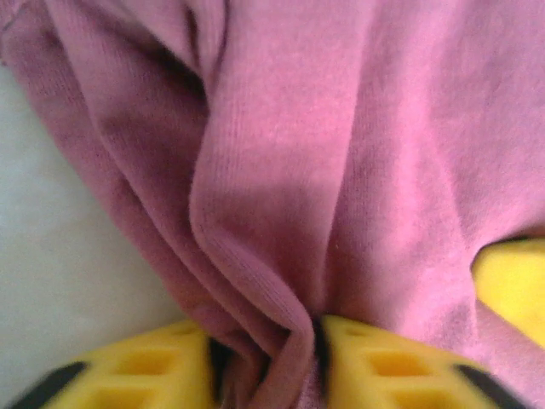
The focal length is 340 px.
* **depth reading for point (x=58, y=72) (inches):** 2.7
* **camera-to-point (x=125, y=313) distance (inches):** 3.2
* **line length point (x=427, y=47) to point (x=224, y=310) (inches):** 3.1
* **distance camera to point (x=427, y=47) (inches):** 3.2
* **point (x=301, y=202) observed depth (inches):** 2.8
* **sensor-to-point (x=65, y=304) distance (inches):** 2.9
